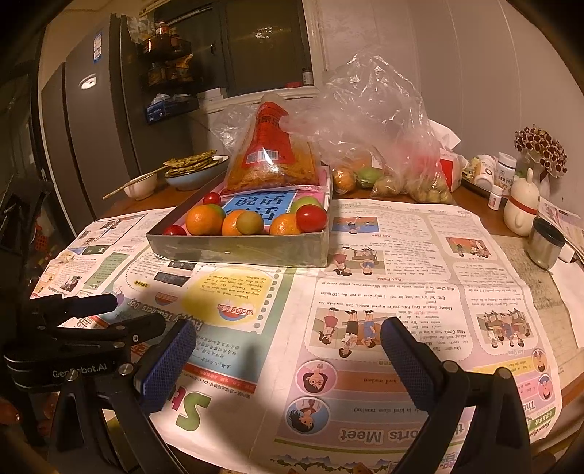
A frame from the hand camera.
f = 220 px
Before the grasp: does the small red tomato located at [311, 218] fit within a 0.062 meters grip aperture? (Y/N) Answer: Y
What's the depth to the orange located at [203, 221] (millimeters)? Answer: 220 millimeters
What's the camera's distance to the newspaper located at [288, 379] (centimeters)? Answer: 13.5 centimeters
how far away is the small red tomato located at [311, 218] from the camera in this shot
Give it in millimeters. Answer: 195 millimeters
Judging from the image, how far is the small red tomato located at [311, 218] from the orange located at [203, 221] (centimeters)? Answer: 11.1 centimeters
